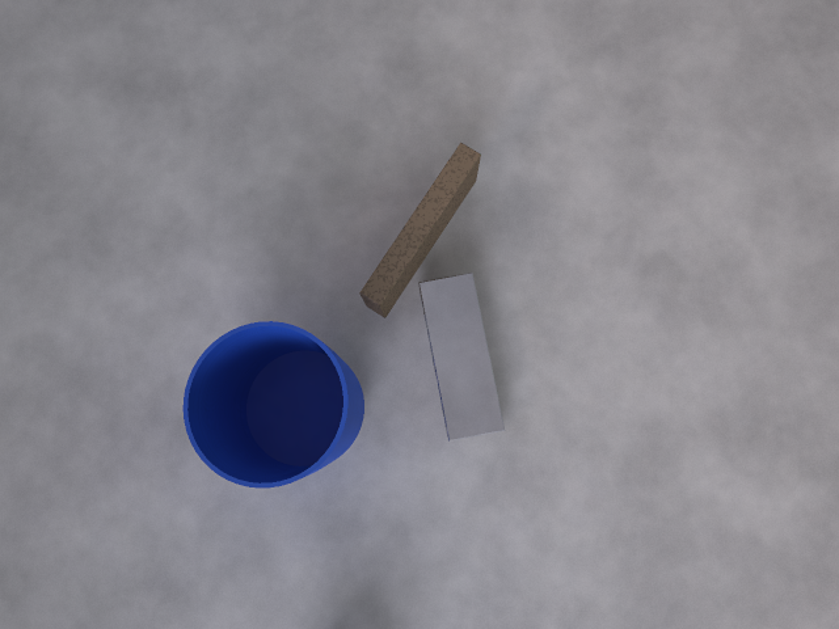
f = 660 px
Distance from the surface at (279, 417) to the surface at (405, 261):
14 centimetres
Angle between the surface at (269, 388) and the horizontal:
0 deg
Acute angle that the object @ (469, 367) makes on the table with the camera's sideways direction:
79 deg
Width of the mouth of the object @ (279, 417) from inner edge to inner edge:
8 centimetres
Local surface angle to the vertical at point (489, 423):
90 deg
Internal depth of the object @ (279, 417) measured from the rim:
11 centimetres
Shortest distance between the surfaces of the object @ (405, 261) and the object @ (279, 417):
4 centimetres
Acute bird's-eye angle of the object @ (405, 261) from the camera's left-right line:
57 deg
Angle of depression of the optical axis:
81 deg
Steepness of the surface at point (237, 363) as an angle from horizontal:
89 deg
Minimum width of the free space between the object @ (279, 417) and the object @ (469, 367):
5 centimetres
